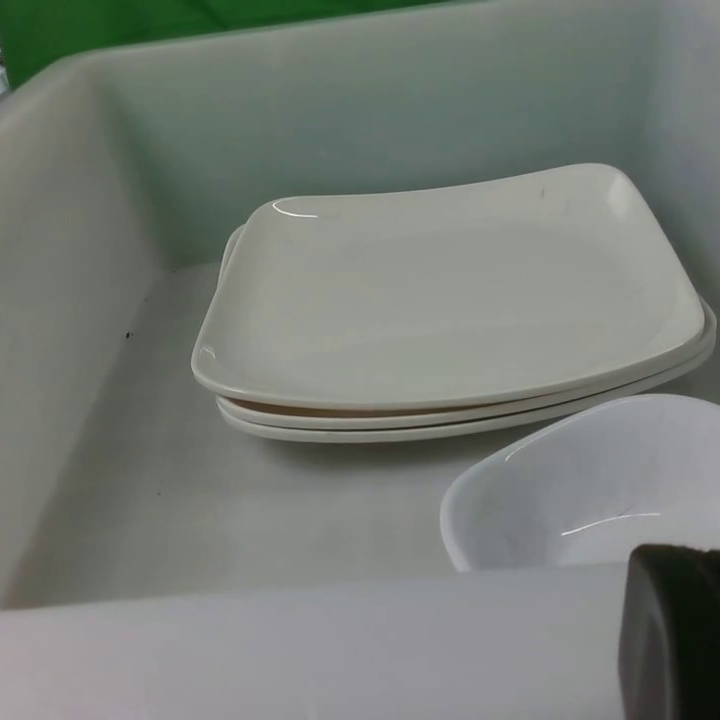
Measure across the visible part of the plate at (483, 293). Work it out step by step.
Actual size ≈ 23.8 cm
Edge pixels: (204, 322), (681, 267)
Apparent size = √((681 − 204)² + (322 − 267)²) = 480 px
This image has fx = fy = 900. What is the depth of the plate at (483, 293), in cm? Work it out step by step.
Depth = focal length × actual size ÷ apparent size = 900 × 23.8 ÷ 480 = 44.6 cm
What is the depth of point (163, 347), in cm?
52.0
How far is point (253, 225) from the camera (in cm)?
53.7
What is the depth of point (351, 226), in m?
0.546
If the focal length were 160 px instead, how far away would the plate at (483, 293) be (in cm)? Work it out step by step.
Depth = focal length × actual size ÷ apparent size = 160 × 23.8 ÷ 480 = 7.9 cm
